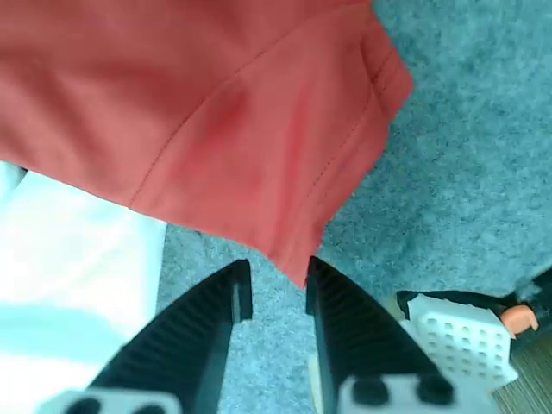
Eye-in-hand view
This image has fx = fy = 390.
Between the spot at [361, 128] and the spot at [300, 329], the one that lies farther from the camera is the spot at [300, 329].
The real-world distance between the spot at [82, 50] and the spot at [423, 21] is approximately 14.0 cm.
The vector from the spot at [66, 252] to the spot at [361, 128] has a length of 14.2 cm.
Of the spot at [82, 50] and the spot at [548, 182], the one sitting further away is the spot at [548, 182].
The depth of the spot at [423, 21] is 16.2 cm.
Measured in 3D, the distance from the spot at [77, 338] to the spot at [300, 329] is 11.7 cm.
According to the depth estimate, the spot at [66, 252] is 17.5 cm from the camera.
